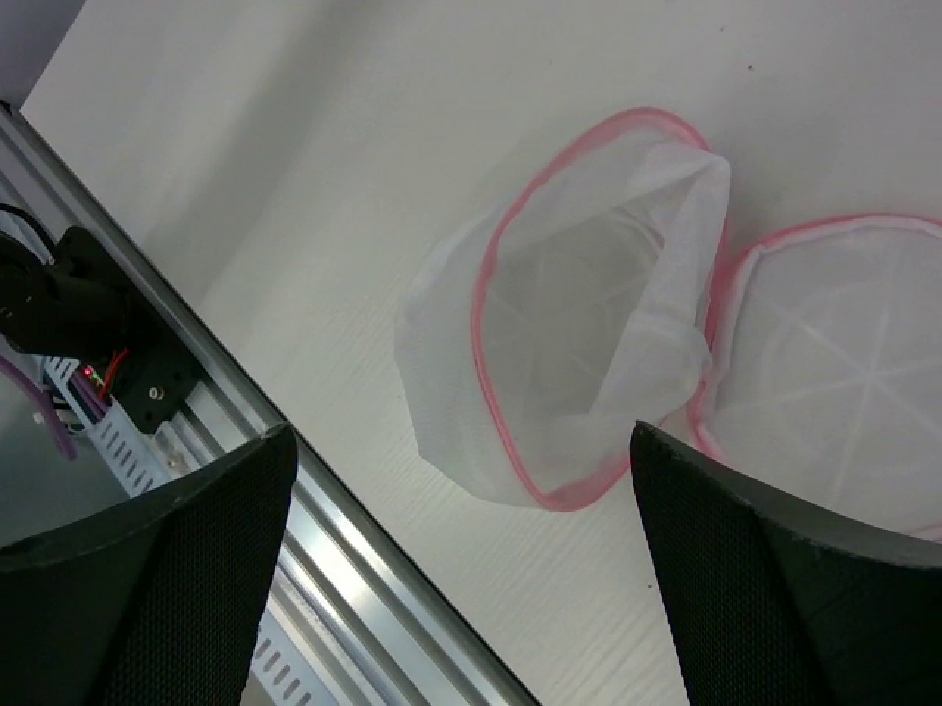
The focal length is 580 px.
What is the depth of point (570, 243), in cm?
33.9
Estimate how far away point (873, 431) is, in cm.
27.4
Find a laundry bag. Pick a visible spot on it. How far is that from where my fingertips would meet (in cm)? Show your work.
Where the fingertips would meet: pixel (460, 434), depth ≈ 14.9 cm
Laundry bag: pixel (548, 334), depth ≈ 33.9 cm
Forward = object depth - fingertip depth = 33.9 - 14.9 = 19.0 cm
Right of the fingertips ≈ 4.9 cm
Down from the fingertips ≈ -3.2 cm
Straight-line distance = √(forward² + right² + down²) = √(19.0² + 4.9² + (-3.2)²) = 19.9 cm
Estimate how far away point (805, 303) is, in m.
0.290
